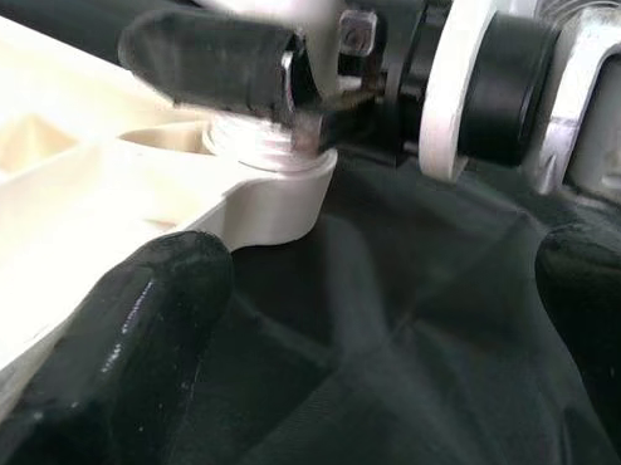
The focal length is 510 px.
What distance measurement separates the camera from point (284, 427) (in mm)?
156

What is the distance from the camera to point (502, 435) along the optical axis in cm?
17.3

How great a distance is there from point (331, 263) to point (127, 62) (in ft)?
0.357

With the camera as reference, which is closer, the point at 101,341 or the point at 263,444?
the point at 101,341

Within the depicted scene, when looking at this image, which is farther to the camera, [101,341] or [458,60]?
[458,60]

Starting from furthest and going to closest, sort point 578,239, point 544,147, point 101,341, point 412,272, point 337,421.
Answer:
point 412,272, point 337,421, point 544,147, point 578,239, point 101,341

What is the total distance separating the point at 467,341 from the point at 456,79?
109 mm

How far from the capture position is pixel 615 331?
74mm

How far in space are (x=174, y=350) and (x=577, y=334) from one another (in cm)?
6.4

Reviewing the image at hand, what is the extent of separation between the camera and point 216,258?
3.68 inches

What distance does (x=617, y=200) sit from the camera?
0.404ft

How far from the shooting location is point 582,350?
81 millimetres

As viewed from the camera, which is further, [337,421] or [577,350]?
[337,421]

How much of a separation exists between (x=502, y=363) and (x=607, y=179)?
9.6 cm

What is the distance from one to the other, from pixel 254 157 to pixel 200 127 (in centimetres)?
2.8

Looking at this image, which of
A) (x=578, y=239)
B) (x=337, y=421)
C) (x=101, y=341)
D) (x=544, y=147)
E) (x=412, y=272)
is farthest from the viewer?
(x=412, y=272)

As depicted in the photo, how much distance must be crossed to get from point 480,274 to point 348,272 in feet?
0.209

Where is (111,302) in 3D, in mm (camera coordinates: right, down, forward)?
(-26, 9, 70)

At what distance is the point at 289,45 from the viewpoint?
0.441 feet

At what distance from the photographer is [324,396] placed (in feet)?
0.546

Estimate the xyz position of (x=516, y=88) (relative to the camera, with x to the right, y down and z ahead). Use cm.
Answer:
(5.3, -3.7, 12.8)

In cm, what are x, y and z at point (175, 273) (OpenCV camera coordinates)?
(-2.0, 0.6, 7.8)

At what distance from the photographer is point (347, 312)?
19.8 cm
